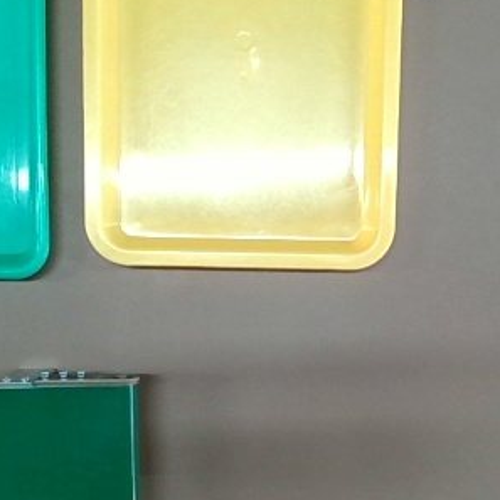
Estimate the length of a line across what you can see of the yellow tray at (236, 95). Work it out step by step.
True span ~ 26.6 cm
Edges: (83, 89), (399, 89)
Span in pixels = 399 - 83 = 316 px
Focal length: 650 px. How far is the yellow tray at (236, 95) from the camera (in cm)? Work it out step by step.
Distance from the camera = focal length * true span / span in pixels = 650 * 26.6 / 316 = 54.7 cm
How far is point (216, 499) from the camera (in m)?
0.605
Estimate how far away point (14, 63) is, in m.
0.556
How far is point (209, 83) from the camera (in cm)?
56.8
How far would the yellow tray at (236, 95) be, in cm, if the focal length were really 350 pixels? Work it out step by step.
Distance from the camera = focal length * true span / span in pixels = 350 * 26.6 / 316 = 29.5 cm
